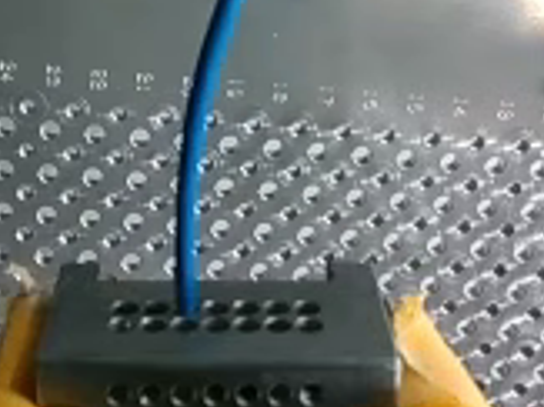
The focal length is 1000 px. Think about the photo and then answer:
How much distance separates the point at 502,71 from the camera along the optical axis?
0.446 m

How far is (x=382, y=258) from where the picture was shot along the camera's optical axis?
470 millimetres

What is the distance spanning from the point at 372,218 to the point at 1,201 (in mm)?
169

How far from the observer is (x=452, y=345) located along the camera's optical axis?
0.487m

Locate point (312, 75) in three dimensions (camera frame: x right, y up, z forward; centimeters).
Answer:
(1.7, 5.6, 43.9)

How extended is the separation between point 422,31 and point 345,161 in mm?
66

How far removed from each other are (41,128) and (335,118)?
5.12 inches

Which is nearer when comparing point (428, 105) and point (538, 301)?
point (428, 105)

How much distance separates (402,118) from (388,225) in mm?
50

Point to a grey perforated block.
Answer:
[221, 341]

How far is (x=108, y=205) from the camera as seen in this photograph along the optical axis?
1.481 ft

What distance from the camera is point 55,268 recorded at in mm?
458

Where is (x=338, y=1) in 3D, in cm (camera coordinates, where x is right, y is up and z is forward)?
(2.8, 8.6, 43.0)

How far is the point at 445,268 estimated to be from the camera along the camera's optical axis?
47.4 centimetres

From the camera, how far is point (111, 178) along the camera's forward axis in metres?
0.447

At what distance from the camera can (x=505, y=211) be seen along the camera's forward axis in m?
0.467
